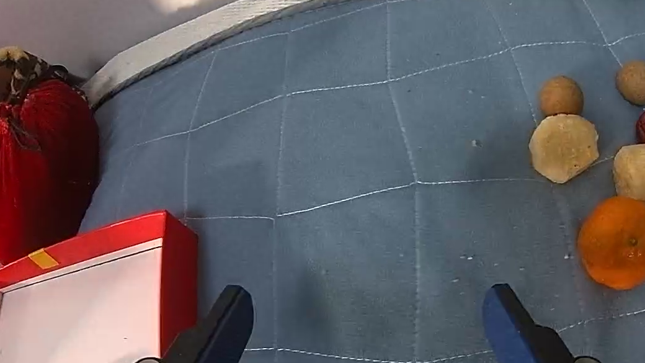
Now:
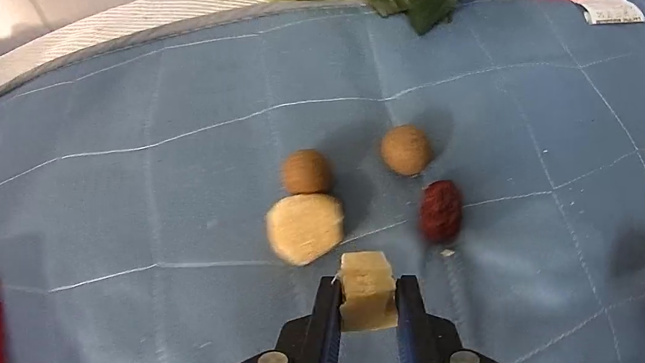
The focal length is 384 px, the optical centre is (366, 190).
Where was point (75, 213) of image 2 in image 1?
[311, 141]
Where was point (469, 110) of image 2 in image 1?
out of view
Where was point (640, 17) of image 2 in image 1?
out of view
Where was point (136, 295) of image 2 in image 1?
[390, 213]
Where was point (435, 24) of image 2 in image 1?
out of view
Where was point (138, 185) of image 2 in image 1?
[386, 113]
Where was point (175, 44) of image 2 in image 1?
out of view
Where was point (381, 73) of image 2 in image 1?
[598, 23]
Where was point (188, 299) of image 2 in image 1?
[450, 214]
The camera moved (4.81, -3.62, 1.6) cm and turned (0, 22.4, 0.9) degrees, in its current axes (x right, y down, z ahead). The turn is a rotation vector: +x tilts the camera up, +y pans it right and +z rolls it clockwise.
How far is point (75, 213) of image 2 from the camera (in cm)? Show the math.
In image 1: (311, 141)
Lens distortion: too large to triangulate
Estimated depth ~ 15.7 cm
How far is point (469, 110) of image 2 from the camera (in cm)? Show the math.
In image 1: out of view, so can't triangulate
Estimated depth ~ 19.1 cm
